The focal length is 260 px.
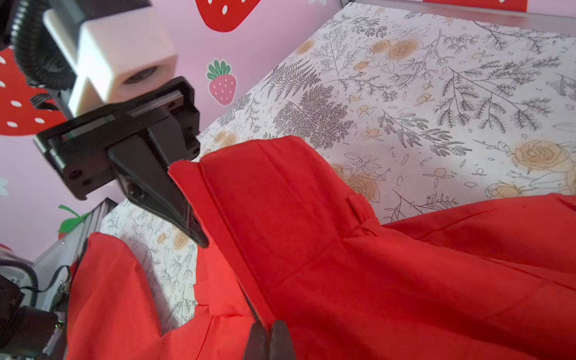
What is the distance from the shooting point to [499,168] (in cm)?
23.1

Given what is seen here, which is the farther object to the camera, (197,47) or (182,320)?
(197,47)

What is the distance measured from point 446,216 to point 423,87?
0.578 ft

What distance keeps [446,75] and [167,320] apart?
0.429 metres

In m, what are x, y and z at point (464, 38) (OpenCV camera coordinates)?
(0.208, -0.157, 0.337)

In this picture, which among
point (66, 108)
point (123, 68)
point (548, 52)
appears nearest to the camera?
point (123, 68)

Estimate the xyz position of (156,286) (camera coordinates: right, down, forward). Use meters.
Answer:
(-0.189, 0.143, 0.354)

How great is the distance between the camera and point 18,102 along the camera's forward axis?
471mm

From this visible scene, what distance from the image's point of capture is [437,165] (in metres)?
0.260

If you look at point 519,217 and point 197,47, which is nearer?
point 519,217

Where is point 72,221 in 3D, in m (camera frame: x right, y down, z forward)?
(-0.566, 0.102, 0.636)

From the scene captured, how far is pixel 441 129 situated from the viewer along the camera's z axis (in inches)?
11.03

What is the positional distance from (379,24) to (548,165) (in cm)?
33.3

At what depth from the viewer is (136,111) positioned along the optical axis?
15.8 cm

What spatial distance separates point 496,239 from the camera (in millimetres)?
183

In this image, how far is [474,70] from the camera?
302 mm

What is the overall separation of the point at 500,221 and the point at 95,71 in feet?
0.808

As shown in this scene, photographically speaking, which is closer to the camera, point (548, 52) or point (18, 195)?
point (548, 52)

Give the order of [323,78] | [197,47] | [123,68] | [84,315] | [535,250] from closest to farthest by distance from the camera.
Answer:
[123,68], [535,250], [84,315], [323,78], [197,47]

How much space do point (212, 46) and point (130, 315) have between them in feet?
1.630

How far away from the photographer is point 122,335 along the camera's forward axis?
1.002 feet

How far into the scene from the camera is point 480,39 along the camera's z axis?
12.78 inches

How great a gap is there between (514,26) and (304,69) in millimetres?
286
